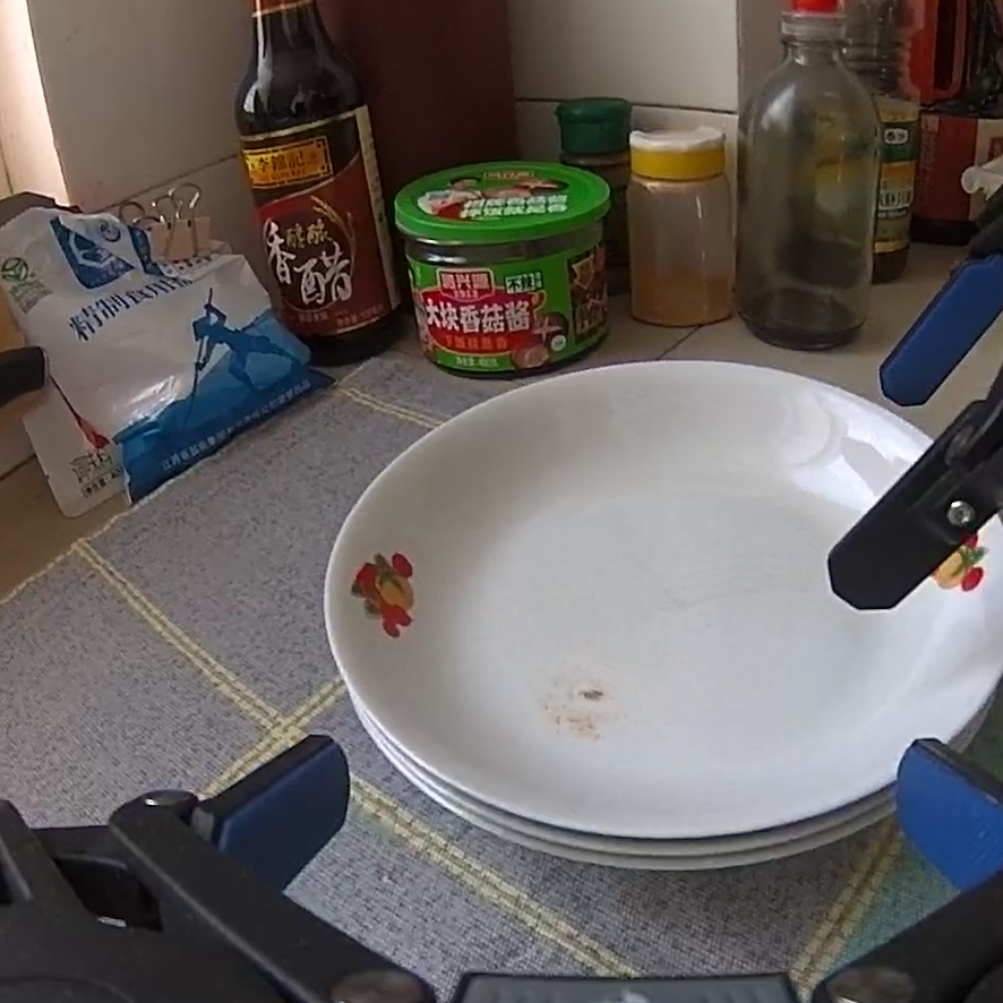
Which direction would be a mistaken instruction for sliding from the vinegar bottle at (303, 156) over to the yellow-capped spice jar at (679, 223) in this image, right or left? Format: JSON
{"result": "left"}
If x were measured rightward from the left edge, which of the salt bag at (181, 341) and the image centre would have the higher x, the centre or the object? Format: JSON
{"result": "the centre"}
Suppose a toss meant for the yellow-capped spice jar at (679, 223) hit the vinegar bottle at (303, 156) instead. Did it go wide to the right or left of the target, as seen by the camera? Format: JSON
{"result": "left"}
